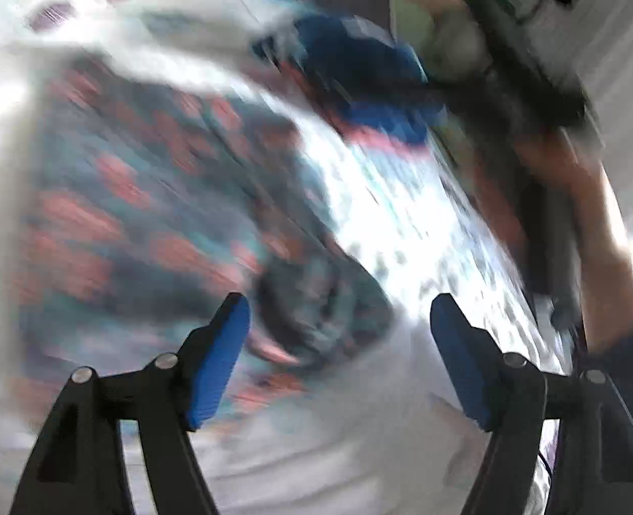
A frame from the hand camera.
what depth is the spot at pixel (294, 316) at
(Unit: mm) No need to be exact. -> 194
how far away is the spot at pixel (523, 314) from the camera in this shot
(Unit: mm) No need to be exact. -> 351
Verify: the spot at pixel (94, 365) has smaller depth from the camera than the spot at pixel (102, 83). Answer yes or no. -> yes
